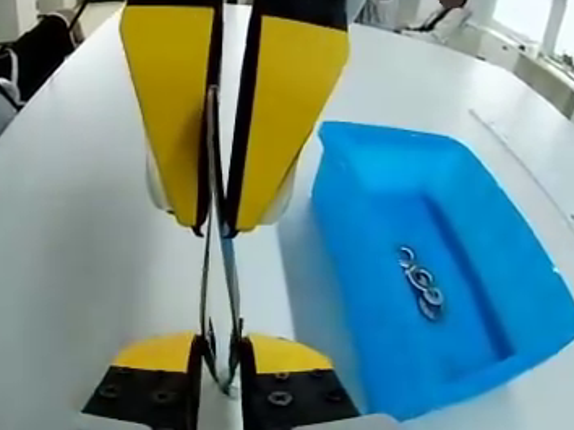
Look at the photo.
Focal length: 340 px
the white table at pixel x=28, y=318 camera depth = 12.3 cm.
distant one of the spot at x=302, y=57, the blue container at pixel x=346, y=270 = The blue container at pixel x=346, y=270.
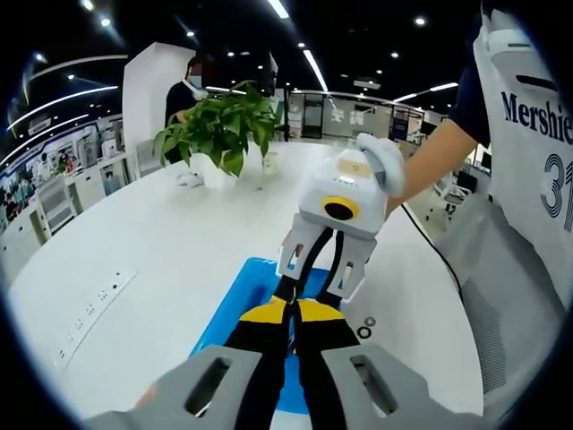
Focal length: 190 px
the spot at x=404, y=216 camera depth = 46.3 cm.
distant one of the potted plant at pixel x=223, y=133, the spot at x=217, y=328 = The potted plant at pixel x=223, y=133.
